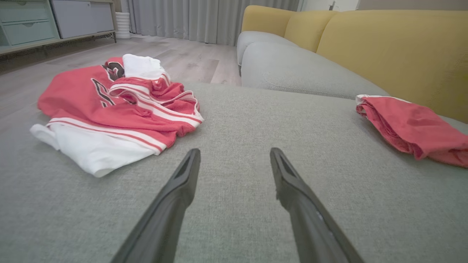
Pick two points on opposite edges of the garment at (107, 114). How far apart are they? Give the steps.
Actual size: about 19.9 cm
Opposite edges: (41, 140), (182, 85)
Size in pixels = sqrt((182 - 41)^2 + (140 - 85)^2) = 151 px
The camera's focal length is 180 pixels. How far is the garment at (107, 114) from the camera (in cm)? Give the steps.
Distance = focal length * actual size / size in pixels = 180 * 19.9 / 151 = 23.7 cm
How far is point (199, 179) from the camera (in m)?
0.18
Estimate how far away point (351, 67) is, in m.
1.05
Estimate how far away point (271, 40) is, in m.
1.60
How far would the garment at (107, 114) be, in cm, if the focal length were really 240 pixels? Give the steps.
Distance = focal length * actual size / size in pixels = 240 * 19.9 / 151 = 31.6 cm
